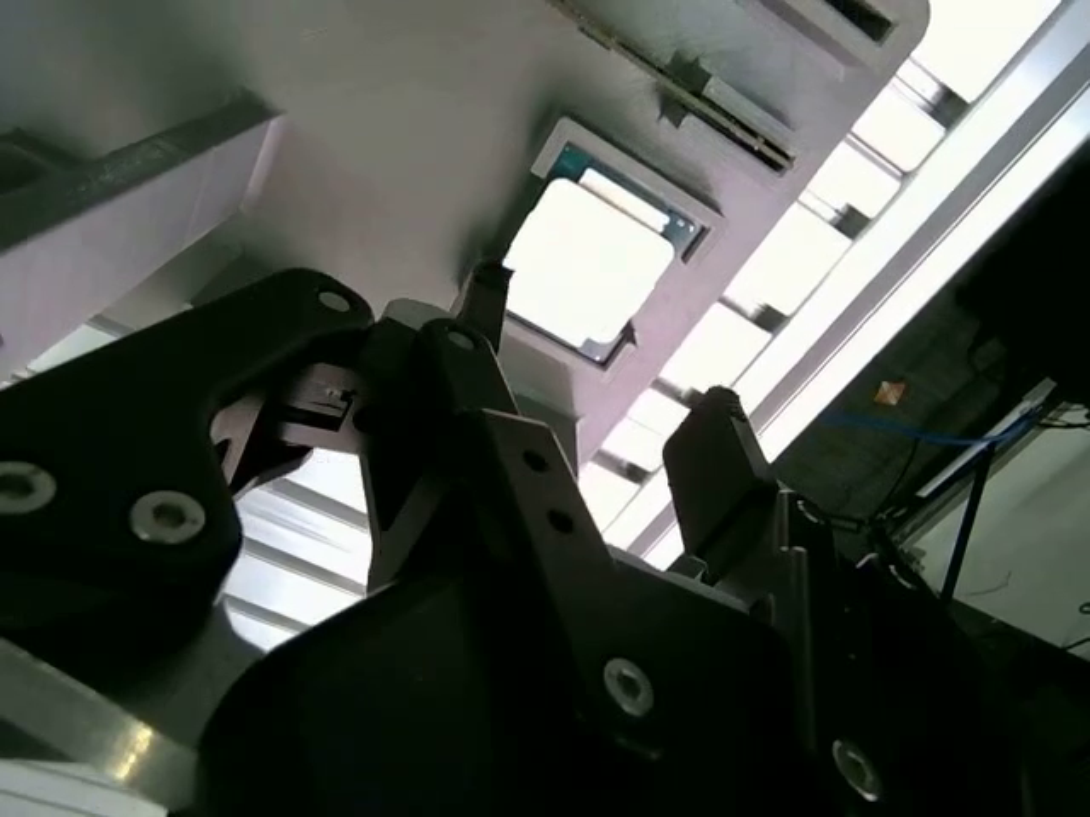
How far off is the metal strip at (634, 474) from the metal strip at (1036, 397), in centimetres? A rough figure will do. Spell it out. ninety centimetres
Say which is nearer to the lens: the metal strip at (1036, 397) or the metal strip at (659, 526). the metal strip at (659, 526)
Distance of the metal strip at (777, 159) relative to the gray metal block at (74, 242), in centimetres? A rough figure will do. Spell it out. fifteen centimetres
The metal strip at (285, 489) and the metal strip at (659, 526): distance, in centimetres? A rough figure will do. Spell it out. sixteen centimetres
